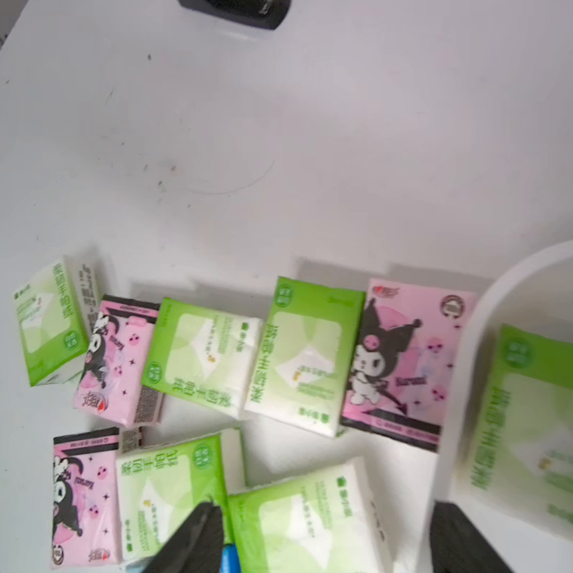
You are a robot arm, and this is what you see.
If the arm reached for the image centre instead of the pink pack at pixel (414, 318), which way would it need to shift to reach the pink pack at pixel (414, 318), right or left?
Right.
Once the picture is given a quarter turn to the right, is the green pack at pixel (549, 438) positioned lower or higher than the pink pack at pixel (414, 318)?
Lower.
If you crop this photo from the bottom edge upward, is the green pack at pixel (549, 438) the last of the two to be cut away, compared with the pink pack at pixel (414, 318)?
No.
